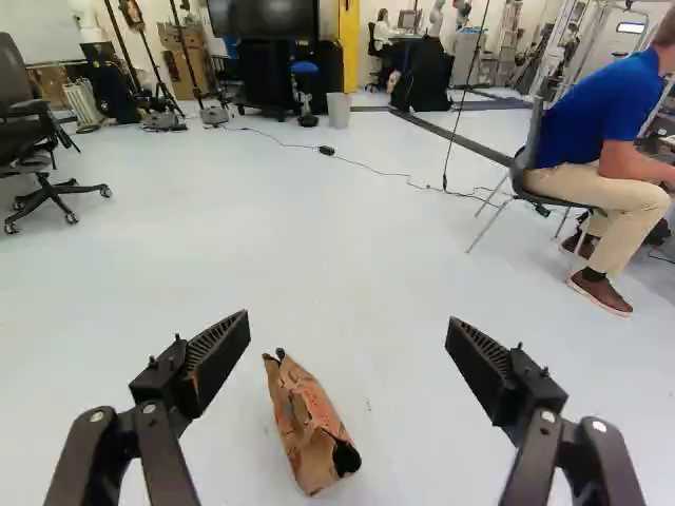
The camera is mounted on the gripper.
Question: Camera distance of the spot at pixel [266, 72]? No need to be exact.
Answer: 343cm

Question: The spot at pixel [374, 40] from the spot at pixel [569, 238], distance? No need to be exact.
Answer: 656cm

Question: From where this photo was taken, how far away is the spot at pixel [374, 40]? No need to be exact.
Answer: 579cm

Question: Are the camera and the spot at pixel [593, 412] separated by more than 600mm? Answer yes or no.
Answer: Yes

